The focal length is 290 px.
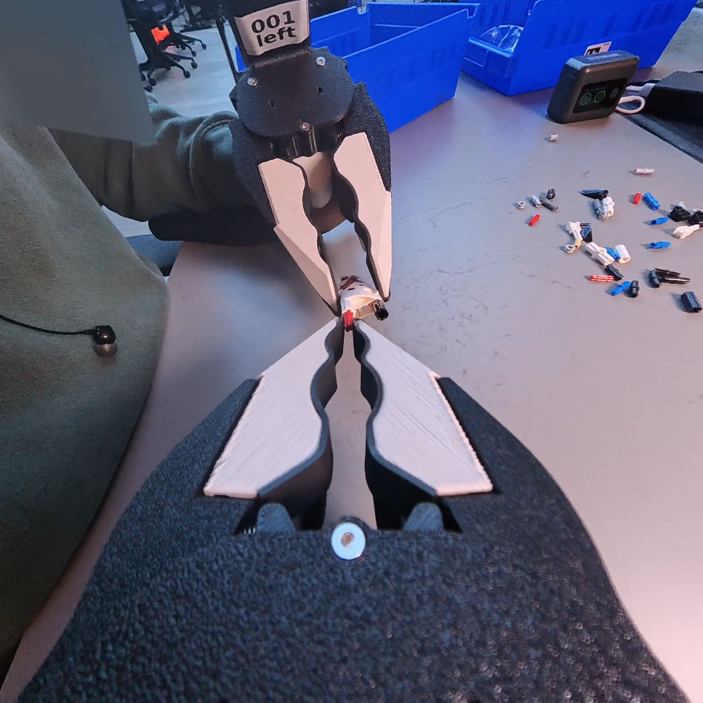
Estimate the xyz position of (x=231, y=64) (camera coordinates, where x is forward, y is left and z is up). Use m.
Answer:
(1.851, 0.755, 1.803)

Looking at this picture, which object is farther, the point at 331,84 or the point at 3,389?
the point at 331,84

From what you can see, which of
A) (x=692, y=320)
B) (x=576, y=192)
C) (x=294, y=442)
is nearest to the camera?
(x=294, y=442)

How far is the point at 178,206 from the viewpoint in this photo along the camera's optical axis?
12.36 inches

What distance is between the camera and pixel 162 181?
0.957 ft

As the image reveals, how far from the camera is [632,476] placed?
0.161 m

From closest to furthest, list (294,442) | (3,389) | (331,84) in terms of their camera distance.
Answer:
(294,442) → (3,389) → (331,84)

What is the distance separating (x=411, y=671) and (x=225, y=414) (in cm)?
6.6

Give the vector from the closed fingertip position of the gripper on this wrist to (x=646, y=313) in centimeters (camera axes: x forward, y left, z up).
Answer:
(6.7, -22.0, 1.4)

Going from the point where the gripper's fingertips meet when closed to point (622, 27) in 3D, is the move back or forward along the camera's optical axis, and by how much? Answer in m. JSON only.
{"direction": "forward", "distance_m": 0.282}

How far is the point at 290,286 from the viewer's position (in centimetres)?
27.3

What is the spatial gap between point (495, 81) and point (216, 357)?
0.618 meters

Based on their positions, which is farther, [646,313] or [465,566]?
[646,313]

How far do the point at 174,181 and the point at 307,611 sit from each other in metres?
0.364

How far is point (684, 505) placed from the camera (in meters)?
0.151

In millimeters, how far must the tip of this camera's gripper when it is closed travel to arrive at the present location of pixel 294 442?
88

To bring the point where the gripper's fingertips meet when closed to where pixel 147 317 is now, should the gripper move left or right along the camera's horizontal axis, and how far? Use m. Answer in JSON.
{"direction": "left", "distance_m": 0.166}

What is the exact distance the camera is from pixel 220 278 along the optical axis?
0.948 feet

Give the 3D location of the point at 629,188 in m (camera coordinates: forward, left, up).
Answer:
(0.309, -0.292, 0.170)

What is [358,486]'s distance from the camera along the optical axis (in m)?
0.171

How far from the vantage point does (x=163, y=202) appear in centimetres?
30.7

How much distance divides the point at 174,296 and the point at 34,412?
151 mm

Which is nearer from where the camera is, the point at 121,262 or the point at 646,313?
the point at 646,313

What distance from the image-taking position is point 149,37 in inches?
129.61

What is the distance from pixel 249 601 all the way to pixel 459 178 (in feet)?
1.373

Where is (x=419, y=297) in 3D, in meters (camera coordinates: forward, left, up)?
(0.250, -0.057, 0.046)

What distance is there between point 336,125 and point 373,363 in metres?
0.170
